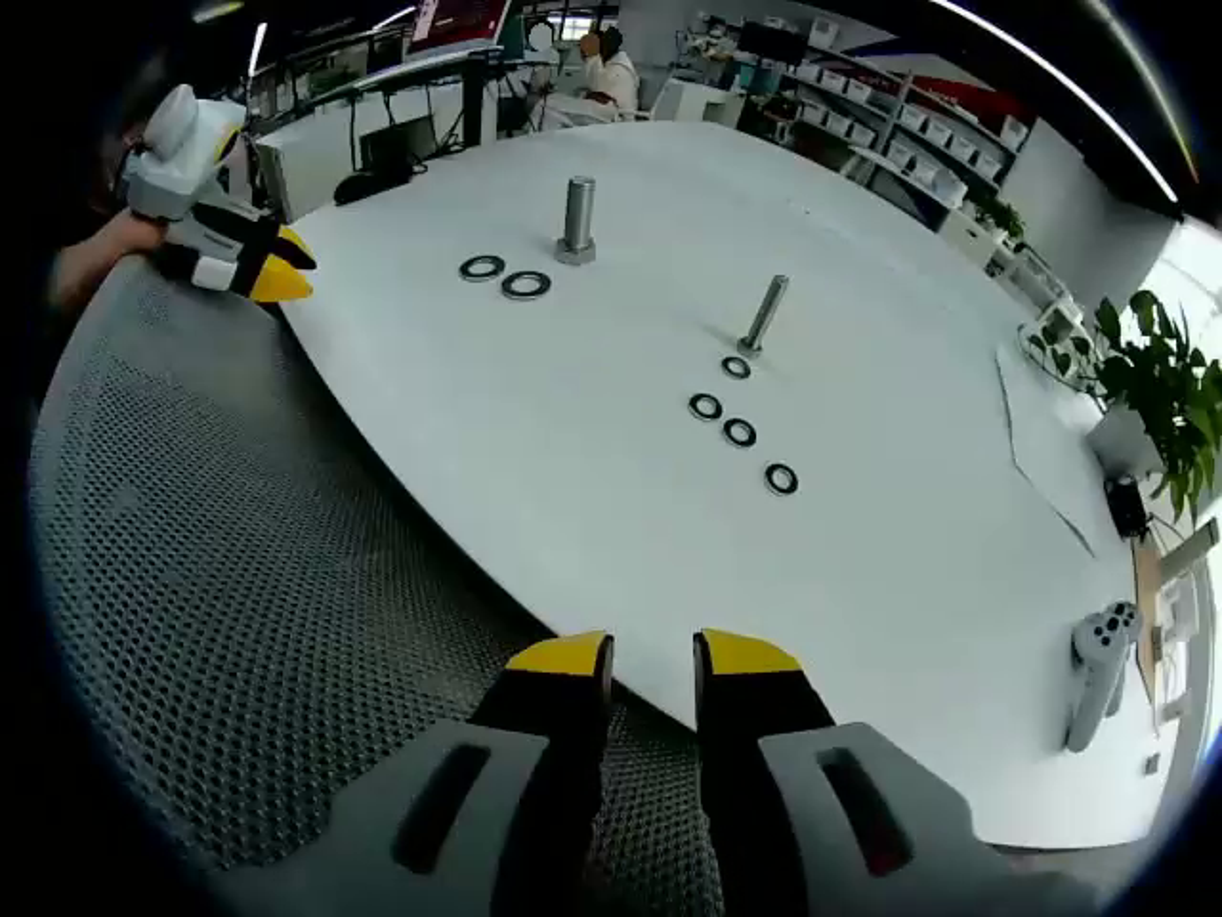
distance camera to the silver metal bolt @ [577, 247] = 27.9 cm
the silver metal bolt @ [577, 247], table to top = 6.6 cm
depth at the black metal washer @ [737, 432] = 21.9 cm
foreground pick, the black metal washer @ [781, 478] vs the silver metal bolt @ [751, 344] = the black metal washer
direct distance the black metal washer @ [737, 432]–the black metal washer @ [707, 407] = 2.3 cm
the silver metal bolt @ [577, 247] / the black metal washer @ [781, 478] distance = 22.3 cm
